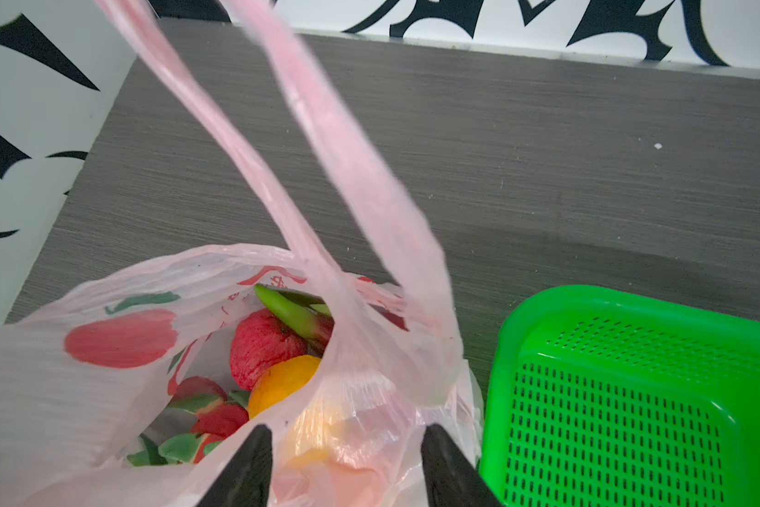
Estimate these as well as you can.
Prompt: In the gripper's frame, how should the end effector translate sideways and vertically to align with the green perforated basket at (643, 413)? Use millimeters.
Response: right 254mm, then down 147mm

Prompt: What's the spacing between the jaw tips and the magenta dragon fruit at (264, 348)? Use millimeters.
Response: 168mm

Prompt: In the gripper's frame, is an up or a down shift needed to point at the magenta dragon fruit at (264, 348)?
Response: down

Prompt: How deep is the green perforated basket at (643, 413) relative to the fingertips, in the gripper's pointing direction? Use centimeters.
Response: 12.8cm

